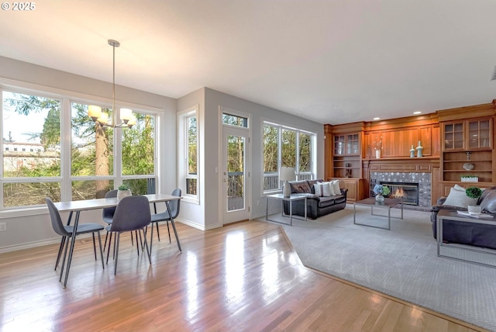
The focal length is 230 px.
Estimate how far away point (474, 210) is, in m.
3.19
